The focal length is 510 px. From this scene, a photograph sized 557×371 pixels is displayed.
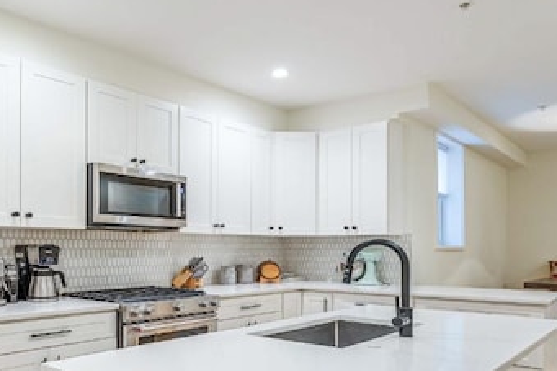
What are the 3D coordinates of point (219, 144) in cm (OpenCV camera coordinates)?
(-50, -33, 431)

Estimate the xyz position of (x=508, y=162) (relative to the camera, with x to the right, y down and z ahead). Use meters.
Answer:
(3.00, -0.25, 7.49)

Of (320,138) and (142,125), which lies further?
(320,138)

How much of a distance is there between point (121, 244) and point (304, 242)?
219cm

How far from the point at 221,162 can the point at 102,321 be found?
1907 mm

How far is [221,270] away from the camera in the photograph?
180 inches

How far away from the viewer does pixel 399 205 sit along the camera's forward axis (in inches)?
183

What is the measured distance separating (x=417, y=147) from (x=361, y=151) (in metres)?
0.59

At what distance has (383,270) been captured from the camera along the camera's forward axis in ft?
15.8

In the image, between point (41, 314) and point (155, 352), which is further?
point (41, 314)

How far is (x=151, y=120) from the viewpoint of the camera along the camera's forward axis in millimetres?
3684

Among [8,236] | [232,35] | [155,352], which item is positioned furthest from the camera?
[232,35]

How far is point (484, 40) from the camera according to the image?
3732mm

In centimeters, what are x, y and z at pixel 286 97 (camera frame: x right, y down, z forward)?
(5, -79, 488)

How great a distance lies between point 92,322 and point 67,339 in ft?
0.55

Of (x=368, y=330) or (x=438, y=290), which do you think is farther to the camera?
(x=438, y=290)

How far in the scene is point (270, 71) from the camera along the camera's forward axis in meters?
4.17

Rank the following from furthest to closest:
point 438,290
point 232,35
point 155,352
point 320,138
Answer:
point 320,138 > point 438,290 > point 232,35 > point 155,352

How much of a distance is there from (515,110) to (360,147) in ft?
5.98

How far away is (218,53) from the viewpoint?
3.76 metres

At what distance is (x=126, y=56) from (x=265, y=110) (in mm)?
1694

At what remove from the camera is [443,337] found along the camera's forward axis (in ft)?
6.26

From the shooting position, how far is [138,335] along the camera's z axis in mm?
2863
